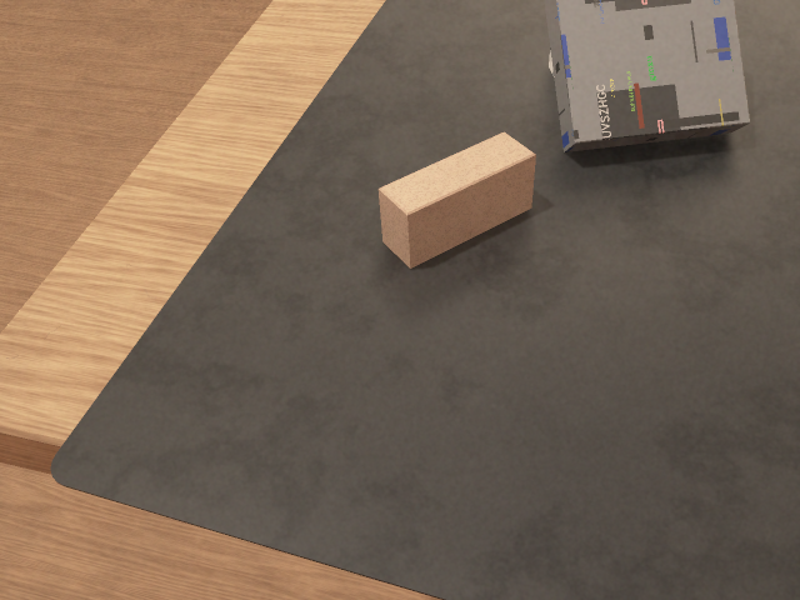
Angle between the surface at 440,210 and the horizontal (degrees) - 90 deg
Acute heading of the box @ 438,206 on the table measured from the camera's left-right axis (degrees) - 34 deg
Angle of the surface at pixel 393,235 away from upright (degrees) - 0 deg
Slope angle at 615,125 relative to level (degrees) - 43 deg
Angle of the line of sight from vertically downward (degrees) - 44 deg
